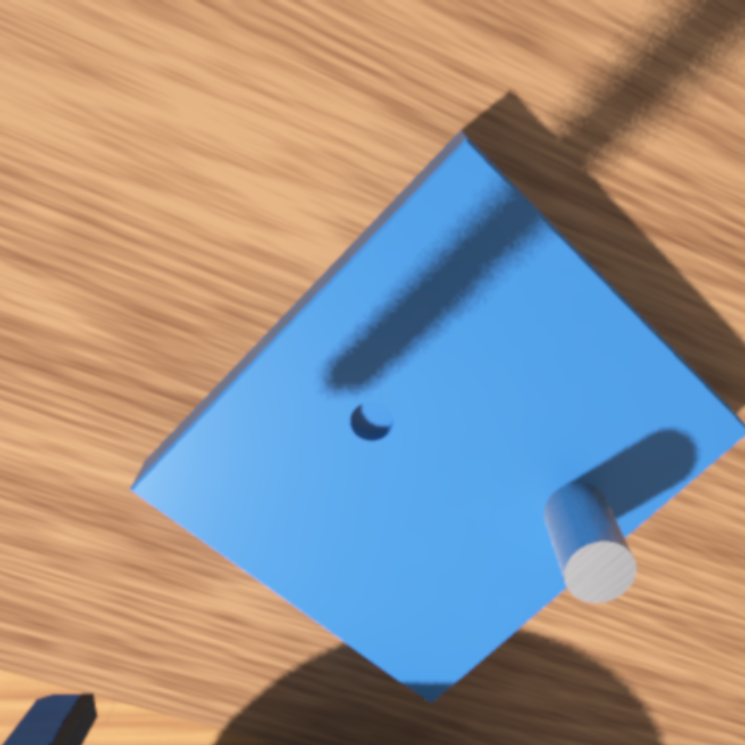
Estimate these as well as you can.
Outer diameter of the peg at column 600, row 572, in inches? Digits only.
0.5
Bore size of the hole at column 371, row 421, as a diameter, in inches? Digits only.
0.3
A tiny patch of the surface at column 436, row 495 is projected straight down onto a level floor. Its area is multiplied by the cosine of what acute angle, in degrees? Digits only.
0
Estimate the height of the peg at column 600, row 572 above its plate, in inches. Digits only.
0.8
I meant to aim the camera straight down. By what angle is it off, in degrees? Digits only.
22
